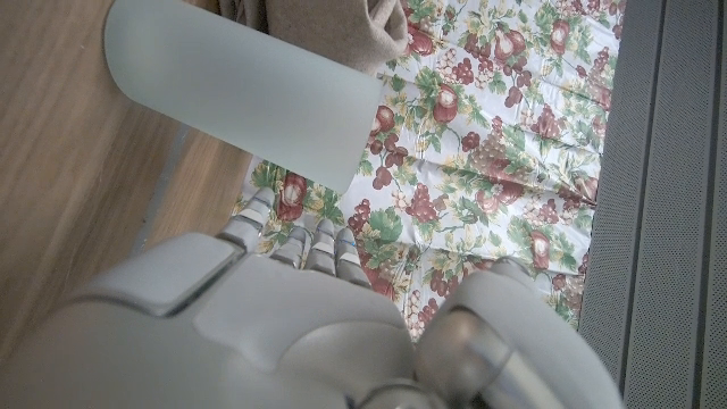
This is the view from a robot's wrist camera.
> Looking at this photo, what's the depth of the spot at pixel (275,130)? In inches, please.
6.8 in
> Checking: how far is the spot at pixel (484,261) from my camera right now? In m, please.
0.594 m
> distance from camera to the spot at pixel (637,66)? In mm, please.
1219 mm
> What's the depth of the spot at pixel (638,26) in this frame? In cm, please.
125.0 cm
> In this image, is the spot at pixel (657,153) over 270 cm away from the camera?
no
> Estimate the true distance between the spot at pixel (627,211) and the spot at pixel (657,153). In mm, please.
293 mm
